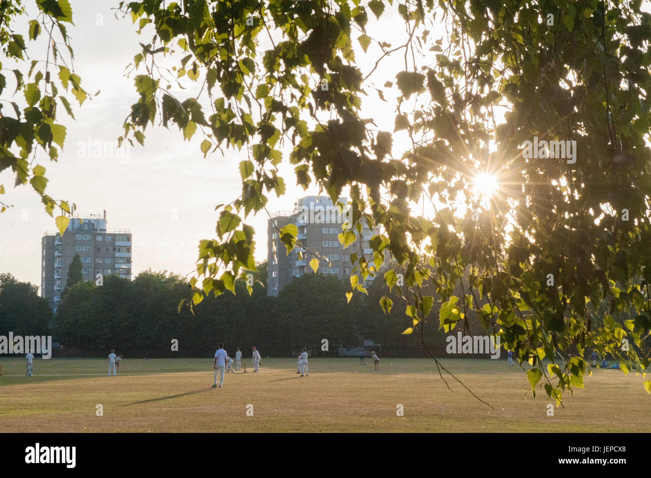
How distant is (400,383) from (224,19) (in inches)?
1221

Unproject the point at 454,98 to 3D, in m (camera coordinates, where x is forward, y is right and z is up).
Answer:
(5.17, 1.01, 1.10)

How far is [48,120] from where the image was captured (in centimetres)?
355

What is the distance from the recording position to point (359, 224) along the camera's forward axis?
454cm

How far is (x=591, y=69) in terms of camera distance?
12.6 feet

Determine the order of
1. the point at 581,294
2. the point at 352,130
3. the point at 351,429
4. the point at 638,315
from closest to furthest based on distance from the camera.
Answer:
the point at 352,130, the point at 581,294, the point at 638,315, the point at 351,429

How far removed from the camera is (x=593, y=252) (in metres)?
4.01

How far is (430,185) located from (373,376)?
1462 inches

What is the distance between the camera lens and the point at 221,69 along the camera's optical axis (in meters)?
4.45

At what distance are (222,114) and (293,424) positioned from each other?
13.1m

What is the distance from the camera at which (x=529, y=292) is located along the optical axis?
4.72 metres

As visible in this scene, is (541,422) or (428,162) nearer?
(428,162)

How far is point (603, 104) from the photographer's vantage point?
13.3 ft

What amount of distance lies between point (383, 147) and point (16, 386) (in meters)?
33.2

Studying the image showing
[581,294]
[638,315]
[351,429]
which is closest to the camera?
[581,294]

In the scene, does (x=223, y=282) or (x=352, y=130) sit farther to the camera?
(x=223, y=282)

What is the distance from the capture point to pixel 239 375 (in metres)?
42.4

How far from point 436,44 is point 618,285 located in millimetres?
2547

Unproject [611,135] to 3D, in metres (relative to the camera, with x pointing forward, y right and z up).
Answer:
(3.74, 1.62, 0.58)

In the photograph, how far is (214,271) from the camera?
13.3 feet

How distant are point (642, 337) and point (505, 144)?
2.12 metres

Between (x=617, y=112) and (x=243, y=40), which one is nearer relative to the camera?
(x=617, y=112)

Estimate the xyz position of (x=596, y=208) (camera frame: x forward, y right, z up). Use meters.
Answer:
(3.91, 1.60, 0.18)
